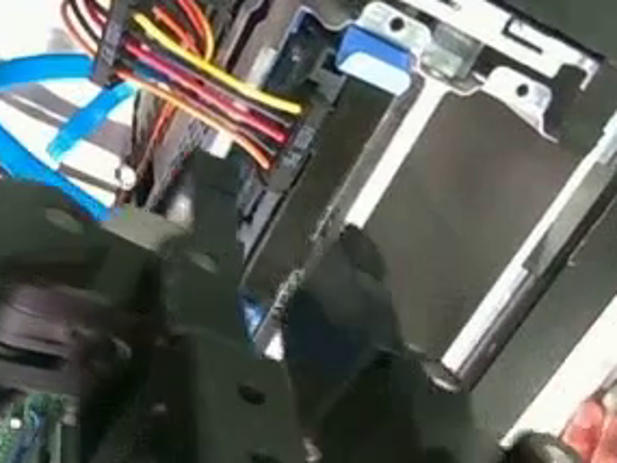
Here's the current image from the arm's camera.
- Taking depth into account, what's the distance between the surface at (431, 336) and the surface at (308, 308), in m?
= 0.126
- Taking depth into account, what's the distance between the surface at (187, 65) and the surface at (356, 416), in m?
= 0.109
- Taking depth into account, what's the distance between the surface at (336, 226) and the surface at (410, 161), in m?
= 0.128
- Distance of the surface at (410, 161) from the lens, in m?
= 0.346
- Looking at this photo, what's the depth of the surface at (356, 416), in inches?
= 4.6
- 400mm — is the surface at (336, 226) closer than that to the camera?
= yes
